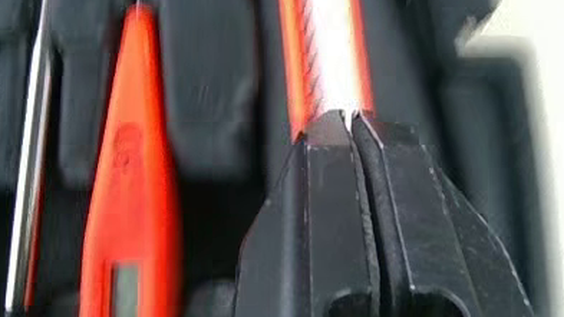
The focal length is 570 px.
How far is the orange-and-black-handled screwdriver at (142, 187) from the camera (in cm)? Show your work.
Actual span: about 1.5 cm
Opposite edges: (93, 186), (175, 188)
Apparent span = sqrt((175 - 93)^2 + (188 - 186)^2) = 82 px
Distance = focal length * actual span / apparent span = 570 * 1.5 / 82 = 10.4 cm
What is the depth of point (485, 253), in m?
0.07
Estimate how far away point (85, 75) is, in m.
0.11
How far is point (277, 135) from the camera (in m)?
0.11
